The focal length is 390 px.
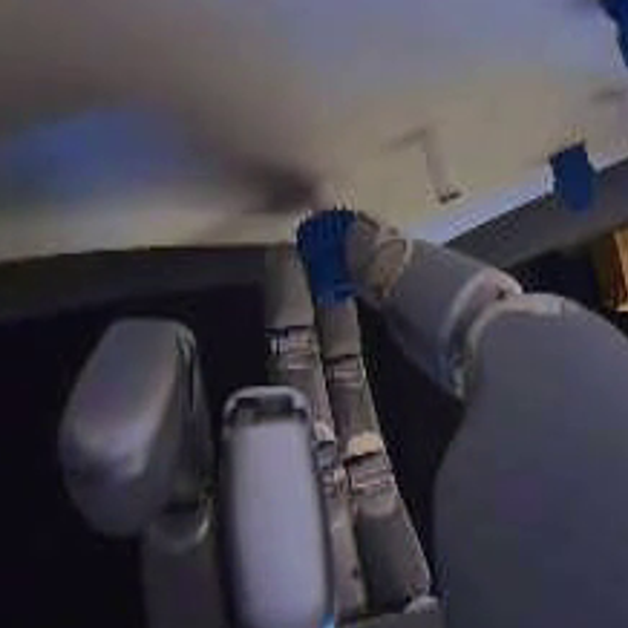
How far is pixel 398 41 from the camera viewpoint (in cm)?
7.5

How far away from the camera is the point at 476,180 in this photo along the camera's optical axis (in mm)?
166

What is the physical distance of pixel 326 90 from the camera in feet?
0.28

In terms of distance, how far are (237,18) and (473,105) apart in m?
0.07

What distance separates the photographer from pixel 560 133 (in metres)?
0.13

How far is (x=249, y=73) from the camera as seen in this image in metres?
0.07

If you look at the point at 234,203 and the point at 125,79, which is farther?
the point at 234,203

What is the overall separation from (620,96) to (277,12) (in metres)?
0.13

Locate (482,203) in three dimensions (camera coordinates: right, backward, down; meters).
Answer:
(0.092, -0.204, -0.053)

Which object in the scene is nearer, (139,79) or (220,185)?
(139,79)

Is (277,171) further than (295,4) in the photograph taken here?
Yes

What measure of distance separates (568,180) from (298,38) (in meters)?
0.15

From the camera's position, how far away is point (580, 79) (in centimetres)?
9.6

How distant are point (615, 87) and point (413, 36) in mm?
88

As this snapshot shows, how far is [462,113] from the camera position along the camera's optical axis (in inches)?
4.29

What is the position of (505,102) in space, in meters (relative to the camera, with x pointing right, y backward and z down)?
(0.055, -0.106, -0.055)

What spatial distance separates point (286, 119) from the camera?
0.303ft

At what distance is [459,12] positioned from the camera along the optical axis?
6.8cm

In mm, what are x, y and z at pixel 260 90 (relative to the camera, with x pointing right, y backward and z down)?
(-13, -80, -37)

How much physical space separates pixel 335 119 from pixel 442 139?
0.04 meters

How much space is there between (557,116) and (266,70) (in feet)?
0.35
